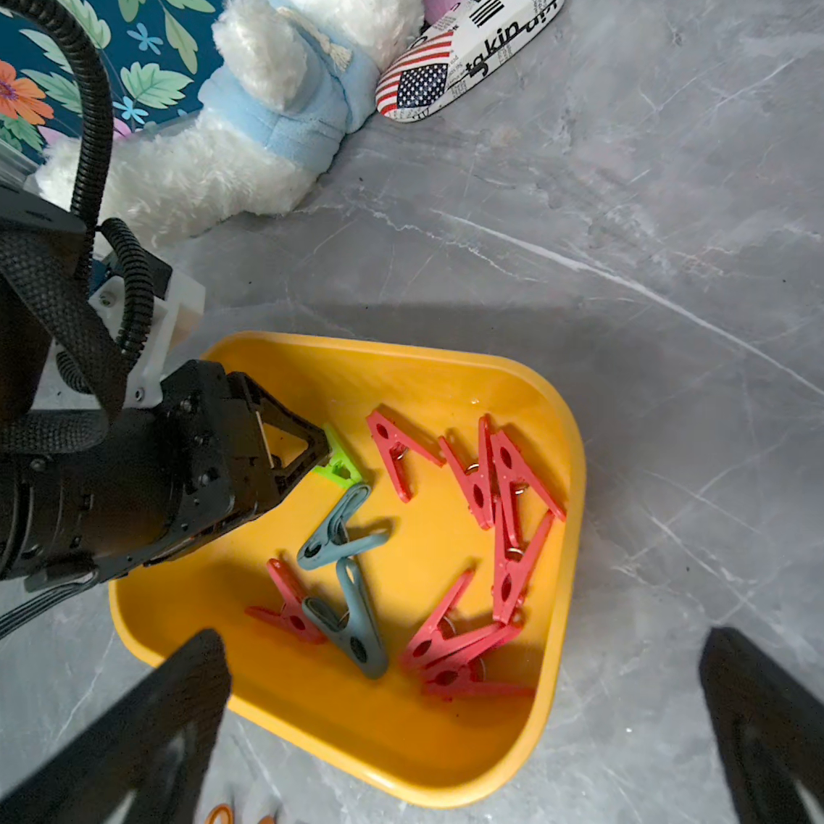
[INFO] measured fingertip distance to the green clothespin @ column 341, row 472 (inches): 8.6
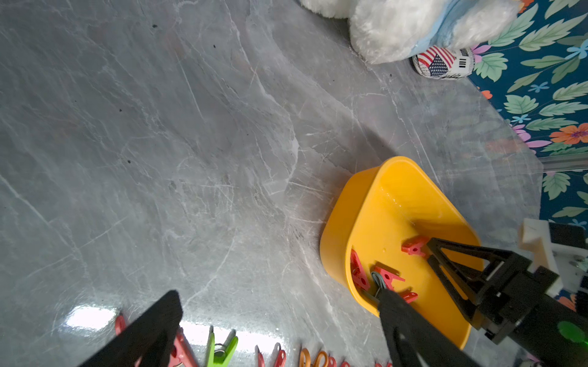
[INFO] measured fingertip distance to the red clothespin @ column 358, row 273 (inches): 8.1
